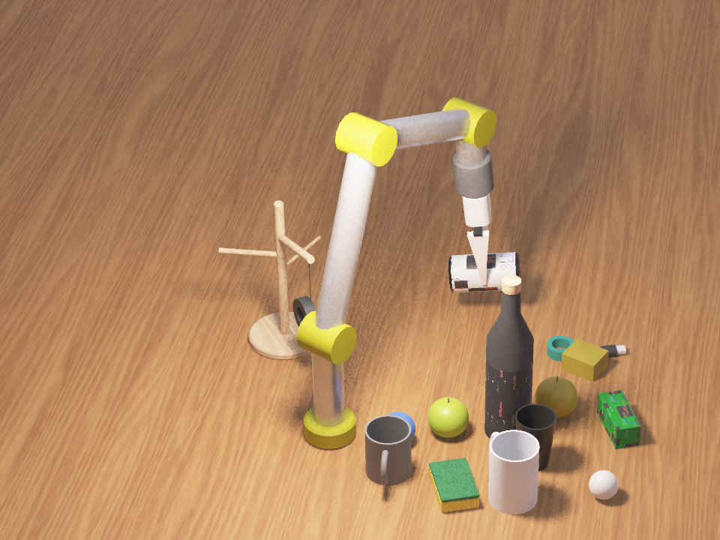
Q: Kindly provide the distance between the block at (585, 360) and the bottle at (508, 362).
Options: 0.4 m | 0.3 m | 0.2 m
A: 0.3 m
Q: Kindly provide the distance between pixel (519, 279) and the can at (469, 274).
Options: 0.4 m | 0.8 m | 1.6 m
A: 0.4 m
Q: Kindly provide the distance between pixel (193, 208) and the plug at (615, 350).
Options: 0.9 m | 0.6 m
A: 0.9 m
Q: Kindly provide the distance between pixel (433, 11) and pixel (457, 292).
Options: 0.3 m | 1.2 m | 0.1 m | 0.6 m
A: 1.2 m
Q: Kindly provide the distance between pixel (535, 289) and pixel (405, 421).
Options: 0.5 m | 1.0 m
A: 0.5 m
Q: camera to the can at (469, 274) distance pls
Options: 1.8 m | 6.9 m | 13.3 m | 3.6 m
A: 3.6 m
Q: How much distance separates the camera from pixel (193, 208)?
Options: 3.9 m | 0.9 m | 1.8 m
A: 3.9 m
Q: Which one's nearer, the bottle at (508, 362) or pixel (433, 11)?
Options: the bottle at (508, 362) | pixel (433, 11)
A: the bottle at (508, 362)
